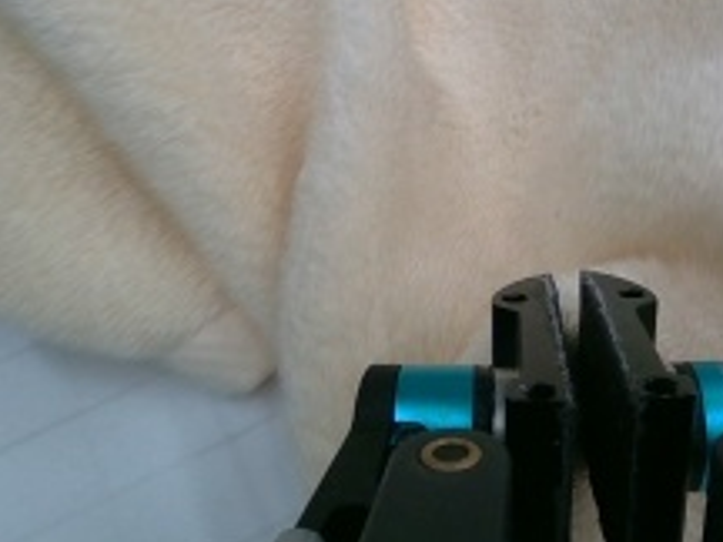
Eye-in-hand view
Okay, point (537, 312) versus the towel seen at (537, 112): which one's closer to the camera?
point (537, 312)
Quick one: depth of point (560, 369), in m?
0.082 m
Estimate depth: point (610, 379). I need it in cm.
8.5 cm
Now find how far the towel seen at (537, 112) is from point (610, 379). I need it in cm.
7.8 cm
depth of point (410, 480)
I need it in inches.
2.6 in
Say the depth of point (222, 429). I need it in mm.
144 mm
